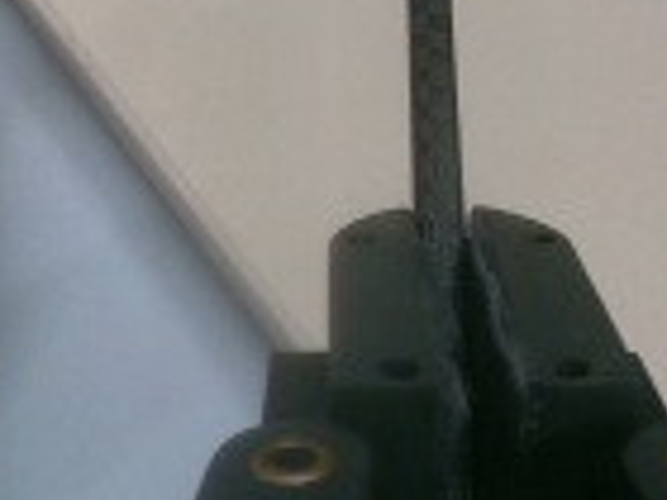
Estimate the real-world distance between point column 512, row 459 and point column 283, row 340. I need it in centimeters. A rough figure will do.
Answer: 11 cm
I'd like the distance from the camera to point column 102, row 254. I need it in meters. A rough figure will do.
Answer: 0.19 m
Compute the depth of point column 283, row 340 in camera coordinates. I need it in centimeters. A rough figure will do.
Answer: 18 cm
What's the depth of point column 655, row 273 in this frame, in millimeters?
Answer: 216 mm
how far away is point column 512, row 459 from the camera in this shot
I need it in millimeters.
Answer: 78 mm
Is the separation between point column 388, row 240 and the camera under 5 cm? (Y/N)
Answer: N
